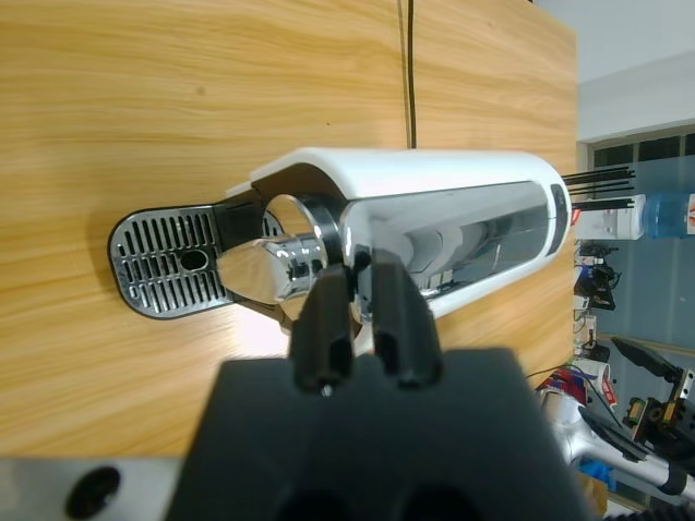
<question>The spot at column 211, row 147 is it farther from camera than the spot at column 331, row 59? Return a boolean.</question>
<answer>False</answer>
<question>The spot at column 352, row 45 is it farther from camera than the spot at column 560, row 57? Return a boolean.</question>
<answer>False</answer>
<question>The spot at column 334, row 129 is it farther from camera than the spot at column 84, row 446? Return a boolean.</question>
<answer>True</answer>
